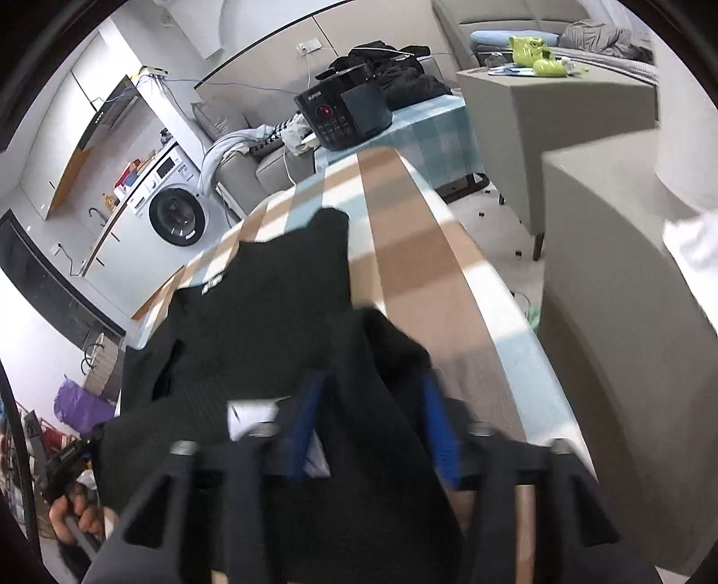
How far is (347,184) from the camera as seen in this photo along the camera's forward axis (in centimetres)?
40.2

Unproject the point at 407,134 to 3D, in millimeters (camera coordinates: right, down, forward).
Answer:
(121, -587, 787)

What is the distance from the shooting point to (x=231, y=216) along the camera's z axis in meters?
1.828

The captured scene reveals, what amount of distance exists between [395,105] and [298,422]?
1.257 m

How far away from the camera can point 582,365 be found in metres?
0.237

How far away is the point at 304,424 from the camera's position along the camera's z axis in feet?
0.277

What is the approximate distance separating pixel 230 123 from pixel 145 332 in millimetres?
1775

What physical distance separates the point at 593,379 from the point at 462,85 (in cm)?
80.7

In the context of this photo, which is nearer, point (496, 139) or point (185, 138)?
point (496, 139)

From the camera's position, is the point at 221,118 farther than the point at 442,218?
Yes

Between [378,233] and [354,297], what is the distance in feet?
0.273

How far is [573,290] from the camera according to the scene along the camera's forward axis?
8.43 inches

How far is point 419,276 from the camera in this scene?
226mm

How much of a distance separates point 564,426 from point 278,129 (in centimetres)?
195.1

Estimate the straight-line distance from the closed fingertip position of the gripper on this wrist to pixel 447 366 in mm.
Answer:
63

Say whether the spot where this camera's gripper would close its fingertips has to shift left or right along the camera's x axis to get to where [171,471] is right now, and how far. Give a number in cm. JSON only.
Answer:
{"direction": "left", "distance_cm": 5.8}

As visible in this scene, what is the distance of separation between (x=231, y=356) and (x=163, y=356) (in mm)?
185

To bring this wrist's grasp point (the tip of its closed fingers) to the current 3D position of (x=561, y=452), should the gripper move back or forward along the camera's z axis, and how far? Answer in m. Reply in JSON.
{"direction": "back", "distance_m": 0.065}

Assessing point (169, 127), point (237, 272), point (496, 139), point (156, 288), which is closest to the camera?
point (237, 272)

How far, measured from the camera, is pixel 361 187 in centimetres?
37.4

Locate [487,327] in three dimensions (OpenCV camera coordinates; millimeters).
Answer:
(76, 10, 173)

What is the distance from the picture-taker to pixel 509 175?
59.0 cm

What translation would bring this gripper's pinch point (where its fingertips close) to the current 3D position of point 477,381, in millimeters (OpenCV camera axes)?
(63, 5, 27)

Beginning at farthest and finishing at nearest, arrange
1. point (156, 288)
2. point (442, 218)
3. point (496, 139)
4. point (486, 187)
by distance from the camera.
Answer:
point (156, 288)
point (486, 187)
point (496, 139)
point (442, 218)

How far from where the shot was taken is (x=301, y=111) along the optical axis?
74.3cm

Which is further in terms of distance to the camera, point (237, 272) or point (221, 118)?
point (221, 118)

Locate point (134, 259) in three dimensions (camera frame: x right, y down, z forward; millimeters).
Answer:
(-2273, -506, 1934)
